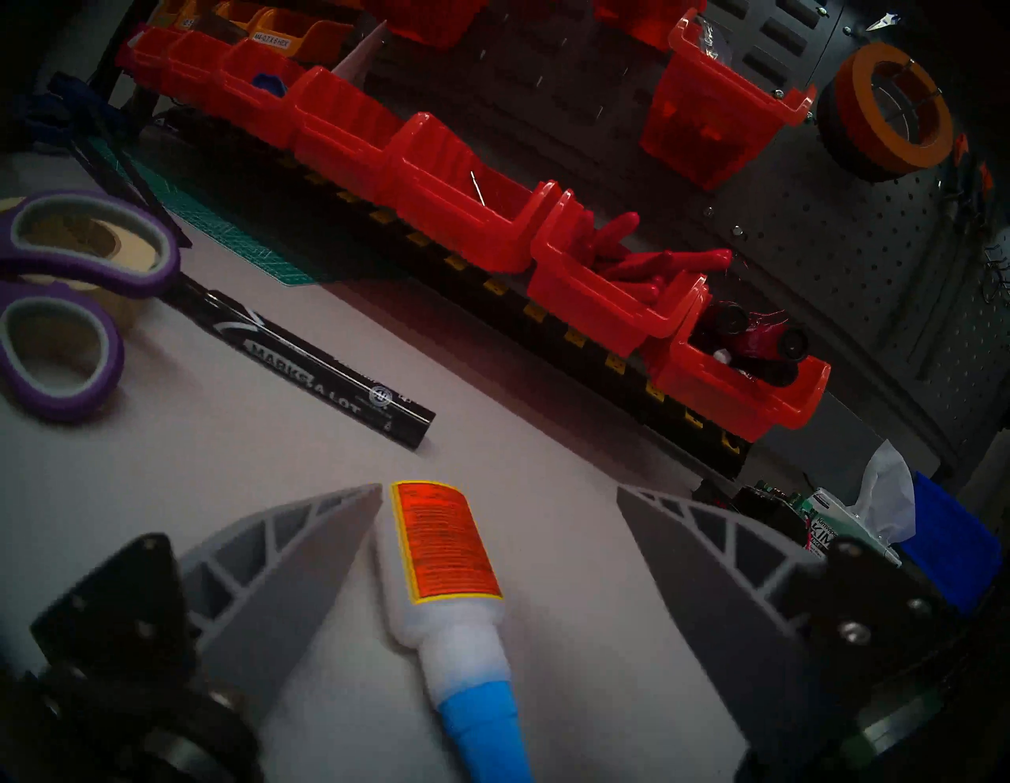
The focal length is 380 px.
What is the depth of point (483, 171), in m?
0.363
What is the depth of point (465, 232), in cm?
25.0
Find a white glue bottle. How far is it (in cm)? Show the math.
Position in the image: (440, 585)
Endpoints: (399, 642), (495, 627)
Size in pixels = √((495 - 399)² + (642 - 627)²) = 97 px
Physical size ≈ 2.6 cm
Depth = focal length × physical size / size in pixels = 380 × 2.6 / 97 = 10.2 cm
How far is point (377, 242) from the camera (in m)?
0.523
